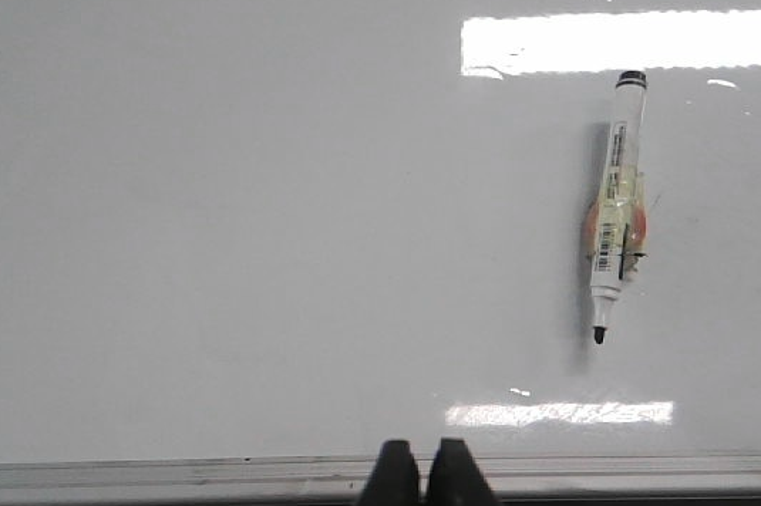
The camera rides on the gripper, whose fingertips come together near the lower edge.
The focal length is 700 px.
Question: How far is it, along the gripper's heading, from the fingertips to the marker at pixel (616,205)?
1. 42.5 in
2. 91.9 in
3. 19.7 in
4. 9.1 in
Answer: 4. 9.1 in

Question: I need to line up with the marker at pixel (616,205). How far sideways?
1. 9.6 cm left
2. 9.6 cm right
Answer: 2. 9.6 cm right

